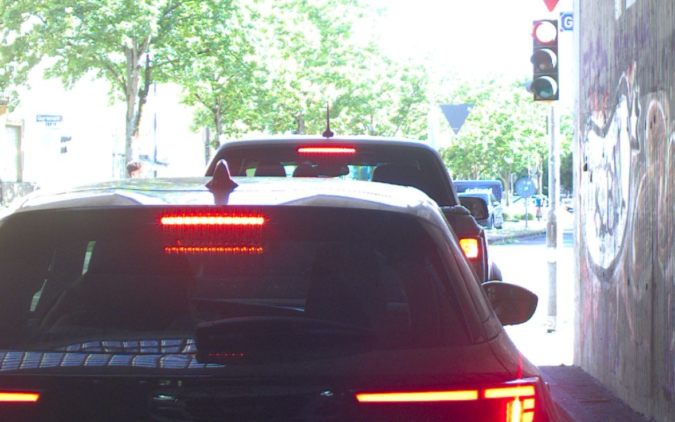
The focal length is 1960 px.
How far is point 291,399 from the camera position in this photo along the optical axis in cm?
431

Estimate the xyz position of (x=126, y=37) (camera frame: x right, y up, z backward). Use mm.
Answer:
(-6284, 5126, -58671)

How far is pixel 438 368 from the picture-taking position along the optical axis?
4428 millimetres

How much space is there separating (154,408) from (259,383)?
24cm

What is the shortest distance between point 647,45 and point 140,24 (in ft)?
136

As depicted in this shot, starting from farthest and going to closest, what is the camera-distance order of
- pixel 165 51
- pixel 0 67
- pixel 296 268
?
pixel 0 67 > pixel 165 51 > pixel 296 268

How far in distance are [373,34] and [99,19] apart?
83.7 ft

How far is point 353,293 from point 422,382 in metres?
0.38

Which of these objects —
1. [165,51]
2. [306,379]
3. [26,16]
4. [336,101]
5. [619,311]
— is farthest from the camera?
[336,101]

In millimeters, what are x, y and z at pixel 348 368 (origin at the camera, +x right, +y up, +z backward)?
(26, -354, -4425)

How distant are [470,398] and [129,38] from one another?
54.9 meters

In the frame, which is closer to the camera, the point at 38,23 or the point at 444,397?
the point at 444,397

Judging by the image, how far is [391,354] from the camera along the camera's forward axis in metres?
4.47

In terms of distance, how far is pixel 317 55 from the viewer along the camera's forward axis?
7645cm

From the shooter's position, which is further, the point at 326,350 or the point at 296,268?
the point at 296,268

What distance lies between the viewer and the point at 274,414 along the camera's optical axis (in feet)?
14.1

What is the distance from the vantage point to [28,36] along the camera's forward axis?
56.4 metres

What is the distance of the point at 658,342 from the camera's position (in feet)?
40.0

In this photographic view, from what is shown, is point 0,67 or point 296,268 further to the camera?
point 0,67

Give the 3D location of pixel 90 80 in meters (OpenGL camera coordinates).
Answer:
(-7.78, 4.07, -62.06)

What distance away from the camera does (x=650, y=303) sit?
41.5ft

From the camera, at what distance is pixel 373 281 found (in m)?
4.71

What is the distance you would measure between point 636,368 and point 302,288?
894cm
